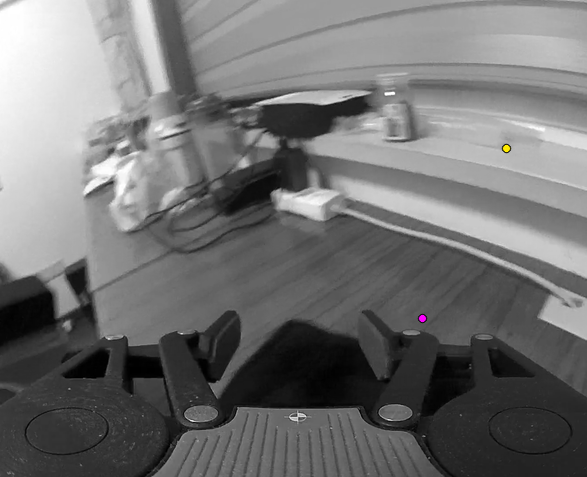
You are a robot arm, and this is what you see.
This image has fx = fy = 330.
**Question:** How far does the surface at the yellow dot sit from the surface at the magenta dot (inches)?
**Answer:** 8.3 inches

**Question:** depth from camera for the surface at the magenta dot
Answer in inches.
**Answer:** 11.2 inches

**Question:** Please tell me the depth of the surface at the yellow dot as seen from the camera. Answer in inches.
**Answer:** 12.0 inches

